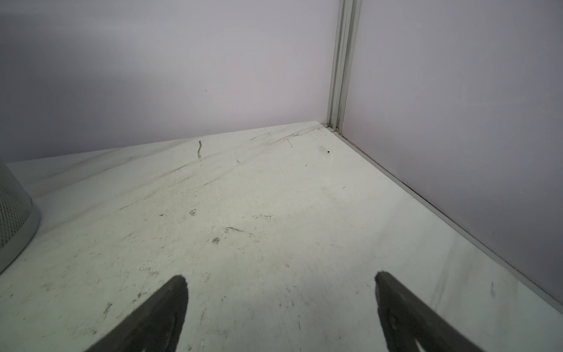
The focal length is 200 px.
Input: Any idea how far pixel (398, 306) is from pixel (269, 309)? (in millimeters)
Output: 114 mm
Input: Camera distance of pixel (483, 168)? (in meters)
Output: 0.247 m
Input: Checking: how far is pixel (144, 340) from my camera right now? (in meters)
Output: 0.068 m
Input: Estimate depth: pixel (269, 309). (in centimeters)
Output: 16.0 cm
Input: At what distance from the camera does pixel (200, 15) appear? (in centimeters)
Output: 34.6 cm
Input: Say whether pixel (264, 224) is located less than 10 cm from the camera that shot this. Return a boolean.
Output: false
